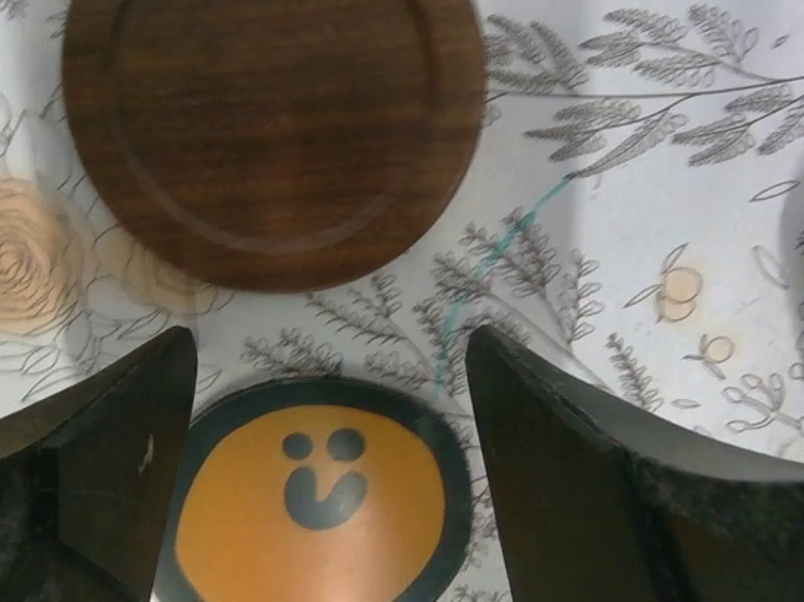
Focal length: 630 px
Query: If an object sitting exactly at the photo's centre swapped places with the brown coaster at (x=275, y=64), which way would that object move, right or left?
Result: Left.
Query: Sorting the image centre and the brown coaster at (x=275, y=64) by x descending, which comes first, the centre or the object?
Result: The centre.
